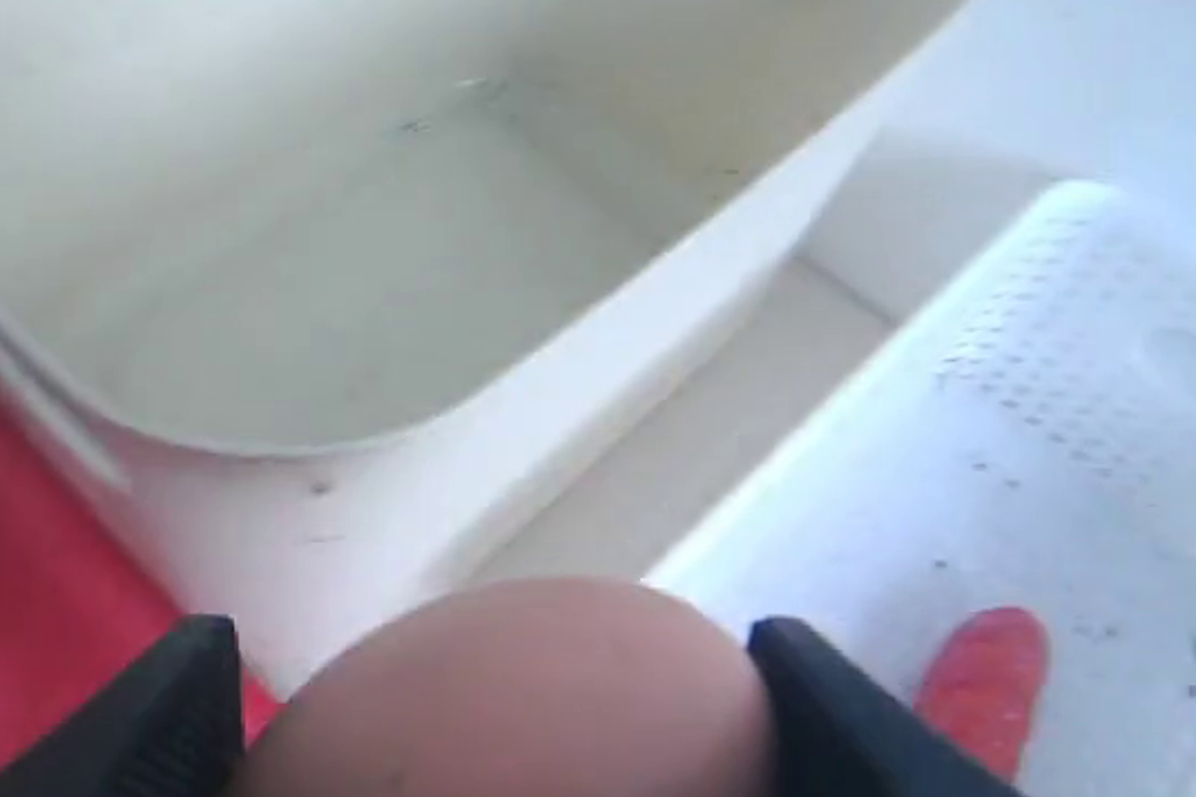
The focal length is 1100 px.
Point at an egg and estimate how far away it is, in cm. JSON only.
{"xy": [521, 782], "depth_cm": 8.8}
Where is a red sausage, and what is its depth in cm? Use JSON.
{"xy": [982, 686], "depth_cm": 28.7}
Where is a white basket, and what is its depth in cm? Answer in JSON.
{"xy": [1011, 458], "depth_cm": 35.4}
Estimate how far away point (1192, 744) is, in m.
0.311
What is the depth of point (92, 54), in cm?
29.5
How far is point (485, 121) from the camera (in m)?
0.412
